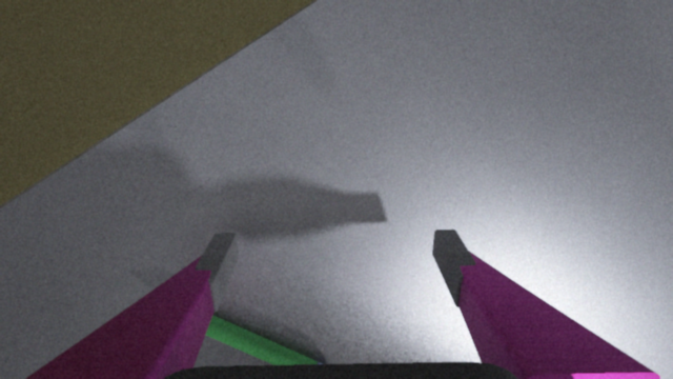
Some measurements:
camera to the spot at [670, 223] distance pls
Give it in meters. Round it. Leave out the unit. 0.20
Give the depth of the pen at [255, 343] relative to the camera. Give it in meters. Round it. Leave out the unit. 0.16
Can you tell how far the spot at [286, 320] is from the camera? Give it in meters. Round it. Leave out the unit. 0.17
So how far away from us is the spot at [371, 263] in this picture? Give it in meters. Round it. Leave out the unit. 0.18
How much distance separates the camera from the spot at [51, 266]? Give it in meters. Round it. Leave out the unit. 0.16
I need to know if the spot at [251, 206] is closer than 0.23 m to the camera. yes
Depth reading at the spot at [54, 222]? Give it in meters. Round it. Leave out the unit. 0.16
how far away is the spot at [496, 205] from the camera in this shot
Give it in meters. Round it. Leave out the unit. 0.19
